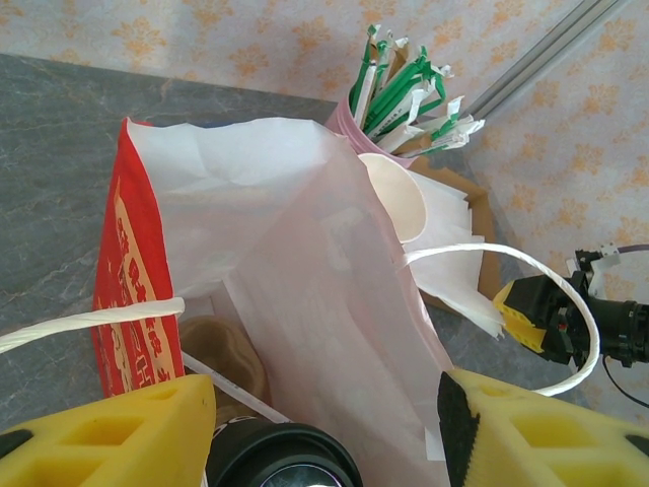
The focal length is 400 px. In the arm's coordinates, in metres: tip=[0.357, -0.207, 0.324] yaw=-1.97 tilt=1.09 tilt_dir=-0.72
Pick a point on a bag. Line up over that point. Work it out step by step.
Bag: pixel (256, 220)
Spot straight below the gripper: (138, 458)
Offset right in the image: about 0.021 m
Offset up in the image: about 0.133 m
Image right, in the arm's axes = (cos(yaw), sin(yaw)) = (cos(-1.97), sin(-1.97)) = (-0.389, -0.921)
Image up, in the arm's axes = (-sin(yaw), cos(yaw)) = (0.921, -0.389)
Move = offset right * image right + offset up * image up = 0.021 * (-0.389, -0.921) + 0.133 * (0.921, -0.389) = (0.114, -0.071) m
New position = tip + move = (0.357, -0.207) + (0.114, -0.071) = (0.471, -0.278) m
Distance to move = sqrt(0.114^2 + (-0.071)^2) = 0.134 m
Lined up before the move (within 0.02 m)? 0.134 >= 0.02, so no
